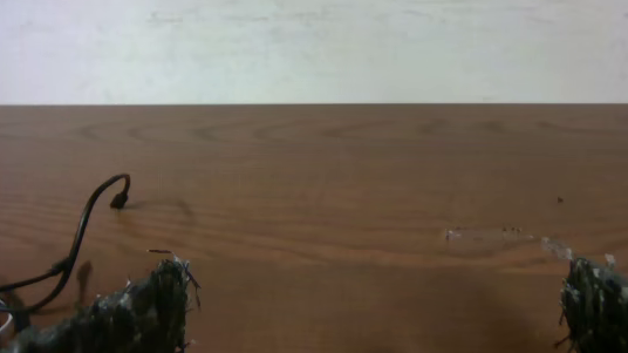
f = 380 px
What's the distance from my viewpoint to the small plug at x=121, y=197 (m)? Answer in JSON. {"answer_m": 0.42}
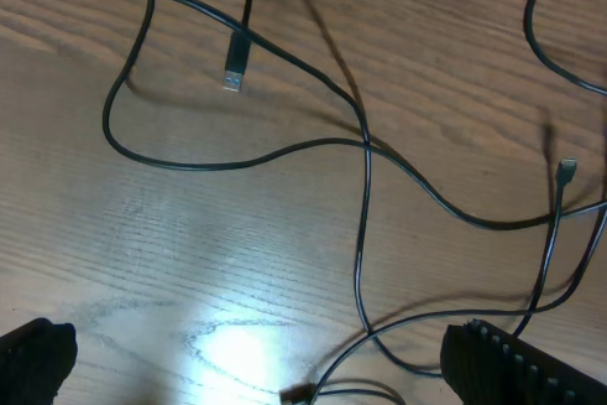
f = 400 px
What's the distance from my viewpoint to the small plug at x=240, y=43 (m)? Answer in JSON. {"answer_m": 0.30}
